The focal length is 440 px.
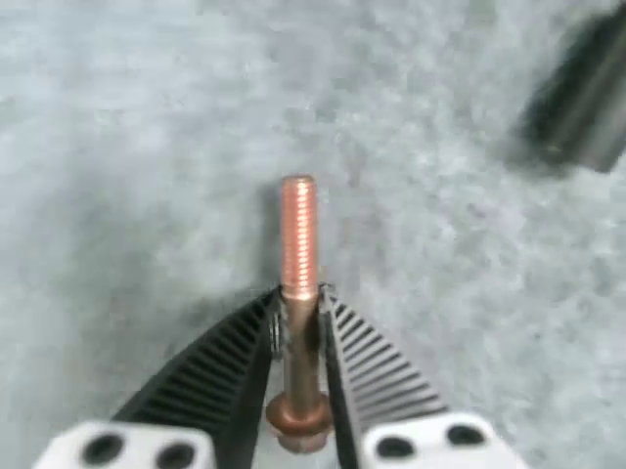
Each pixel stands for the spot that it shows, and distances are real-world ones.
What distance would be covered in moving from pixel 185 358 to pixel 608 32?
132 mm

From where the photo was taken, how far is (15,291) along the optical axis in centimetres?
17.4

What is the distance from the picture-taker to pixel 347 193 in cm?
14.1

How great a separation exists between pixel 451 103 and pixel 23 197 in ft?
0.491

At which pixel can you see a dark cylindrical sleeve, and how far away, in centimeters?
[581, 98], 11.4 centimeters

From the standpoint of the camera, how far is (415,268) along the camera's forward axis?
0.146 metres

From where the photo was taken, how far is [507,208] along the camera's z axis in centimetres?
13.6

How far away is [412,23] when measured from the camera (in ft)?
0.404

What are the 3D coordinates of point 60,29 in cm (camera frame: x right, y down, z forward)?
(-7.9, -6.4, 13.8)

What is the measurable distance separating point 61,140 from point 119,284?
0.179 feet

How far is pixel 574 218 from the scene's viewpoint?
0.442ft

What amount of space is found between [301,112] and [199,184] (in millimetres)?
42

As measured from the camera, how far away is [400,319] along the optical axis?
15.3cm

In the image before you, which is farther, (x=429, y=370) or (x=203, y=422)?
(x=429, y=370)

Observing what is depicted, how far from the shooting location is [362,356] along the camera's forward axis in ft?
0.321

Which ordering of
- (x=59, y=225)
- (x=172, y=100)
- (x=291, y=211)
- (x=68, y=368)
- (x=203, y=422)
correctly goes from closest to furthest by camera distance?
(x=203, y=422) < (x=291, y=211) < (x=172, y=100) < (x=59, y=225) < (x=68, y=368)

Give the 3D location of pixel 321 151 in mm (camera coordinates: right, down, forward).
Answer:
(3, -26, 138)

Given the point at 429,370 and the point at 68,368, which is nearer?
the point at 429,370
